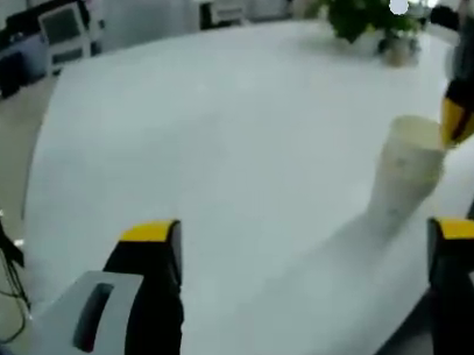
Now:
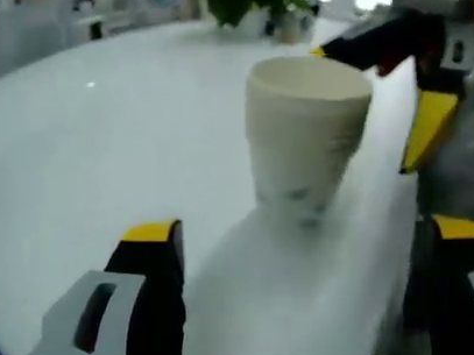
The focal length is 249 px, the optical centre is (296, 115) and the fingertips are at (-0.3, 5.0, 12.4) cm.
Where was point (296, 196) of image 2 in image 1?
[392, 215]
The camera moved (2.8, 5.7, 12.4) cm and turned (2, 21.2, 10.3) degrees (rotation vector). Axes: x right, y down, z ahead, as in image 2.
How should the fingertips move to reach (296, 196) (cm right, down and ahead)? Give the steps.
Same point in image 1: (392, 215)
Lens distortion: too large to triangulate
Depth ≈ 13.9 cm
Right of the camera ≈ 0.0 cm
Down from the camera ≈ 4.7 cm
From the fingertips = (right, down, depth) - fingertips = (0.0, 4.7, 13.9) - (-0.3, 5.0, 12.4) = (0.3, -0.3, 1.5) cm
Between the fingers? maybe
